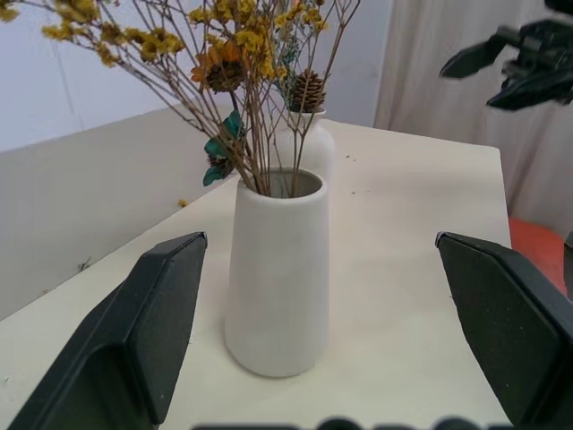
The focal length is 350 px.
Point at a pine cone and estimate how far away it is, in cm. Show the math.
Location: (315, 96)
Endpoints: (291, 89), (325, 92)
Apparent size = sqrt((325 - 291)^2 + (92 - 89)^2) = 34 px
Actual size: about 3.6 cm
Depth = focal length * actual size / apparent size = 350 * 3.6 / 34 = 37.1 cm
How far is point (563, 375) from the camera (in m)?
0.060
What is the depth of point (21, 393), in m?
0.235
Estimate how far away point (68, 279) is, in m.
0.335
